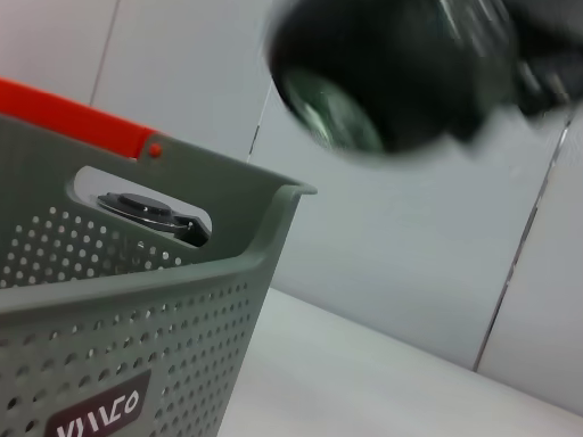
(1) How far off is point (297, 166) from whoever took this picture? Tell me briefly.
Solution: 953 millimeters.
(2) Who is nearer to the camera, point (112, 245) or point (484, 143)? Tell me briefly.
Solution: Point (112, 245) is nearer the lens.
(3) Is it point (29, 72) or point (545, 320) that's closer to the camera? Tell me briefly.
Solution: Point (29, 72), I think.
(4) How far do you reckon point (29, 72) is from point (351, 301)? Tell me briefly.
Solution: Best guess: 524 millimeters.
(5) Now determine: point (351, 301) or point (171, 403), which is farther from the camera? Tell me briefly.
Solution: Point (351, 301) is deeper.
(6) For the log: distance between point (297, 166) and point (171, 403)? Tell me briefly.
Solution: I get 669 millimeters.
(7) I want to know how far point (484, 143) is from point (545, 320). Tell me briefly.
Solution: approx 224 millimeters
